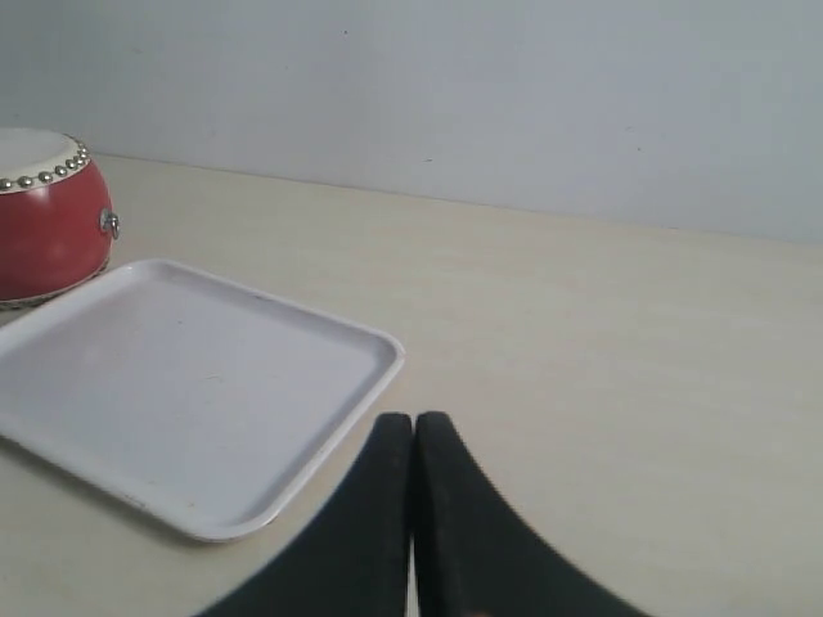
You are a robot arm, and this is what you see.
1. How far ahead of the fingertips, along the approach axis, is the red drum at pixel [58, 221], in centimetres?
34.1
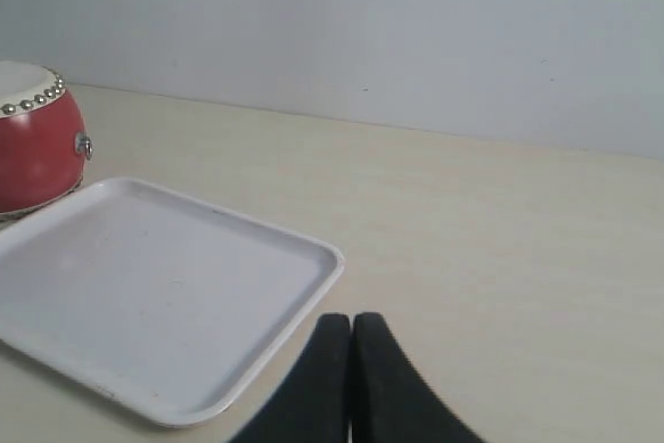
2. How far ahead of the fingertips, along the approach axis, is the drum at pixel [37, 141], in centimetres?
34.1
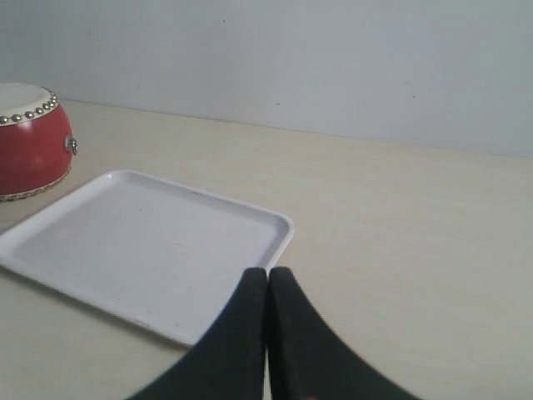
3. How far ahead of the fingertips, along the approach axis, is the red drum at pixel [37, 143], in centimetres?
34.2
